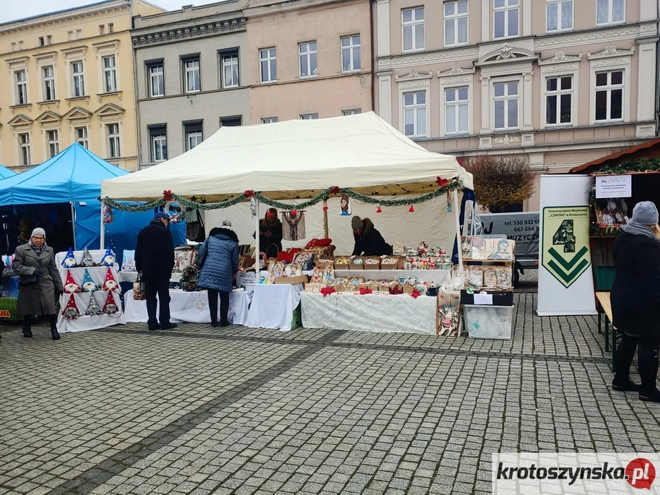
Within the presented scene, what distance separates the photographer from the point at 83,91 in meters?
26.9

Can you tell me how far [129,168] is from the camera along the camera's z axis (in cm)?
2592

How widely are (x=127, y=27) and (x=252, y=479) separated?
26994 millimetres

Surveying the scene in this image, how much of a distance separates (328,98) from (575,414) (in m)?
19.8

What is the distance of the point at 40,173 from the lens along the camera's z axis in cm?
1091

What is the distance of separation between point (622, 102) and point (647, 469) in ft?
61.7

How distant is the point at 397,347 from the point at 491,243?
2.21 metres

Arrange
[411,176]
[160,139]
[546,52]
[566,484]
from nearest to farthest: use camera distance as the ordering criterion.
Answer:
[566,484] → [411,176] → [546,52] → [160,139]

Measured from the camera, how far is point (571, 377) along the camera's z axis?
5.27m

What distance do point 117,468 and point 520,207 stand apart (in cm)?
1932

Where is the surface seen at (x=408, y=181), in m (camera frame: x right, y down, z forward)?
(1.13, -0.95, 7.44)

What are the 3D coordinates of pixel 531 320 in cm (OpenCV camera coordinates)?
(322, 117, 826)

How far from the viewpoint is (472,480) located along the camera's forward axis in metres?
3.28

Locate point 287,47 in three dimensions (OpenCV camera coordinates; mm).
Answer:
(-1884, -8928, 22953)

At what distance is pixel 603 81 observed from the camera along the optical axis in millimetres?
19000

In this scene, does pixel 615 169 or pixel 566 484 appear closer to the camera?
pixel 566 484

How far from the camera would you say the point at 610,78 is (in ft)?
61.9

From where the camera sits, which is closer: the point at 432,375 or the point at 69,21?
the point at 432,375

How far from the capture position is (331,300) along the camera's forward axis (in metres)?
7.85

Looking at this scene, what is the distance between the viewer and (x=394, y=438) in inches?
155

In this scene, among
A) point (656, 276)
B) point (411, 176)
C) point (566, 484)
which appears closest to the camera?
point (566, 484)

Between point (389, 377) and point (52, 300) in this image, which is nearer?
point (389, 377)

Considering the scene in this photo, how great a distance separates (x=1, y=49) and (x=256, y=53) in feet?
53.7
